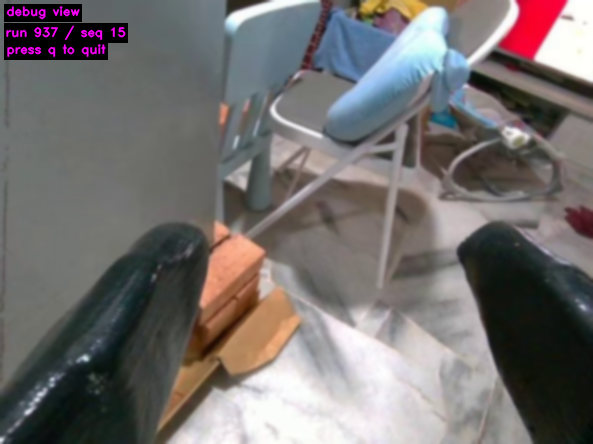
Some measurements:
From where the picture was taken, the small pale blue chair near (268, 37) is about 80.8 cm away.
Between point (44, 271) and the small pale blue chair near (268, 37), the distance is 60.2 cm.
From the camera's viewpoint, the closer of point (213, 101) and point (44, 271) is point (44, 271).
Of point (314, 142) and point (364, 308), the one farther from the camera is point (364, 308).
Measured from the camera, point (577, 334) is 6.3 cm away.
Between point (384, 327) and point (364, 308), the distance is 7.1 cm.
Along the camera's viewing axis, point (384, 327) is 104.8 cm out.
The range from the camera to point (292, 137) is 92.9 cm.
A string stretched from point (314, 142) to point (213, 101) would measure 33.7 cm.
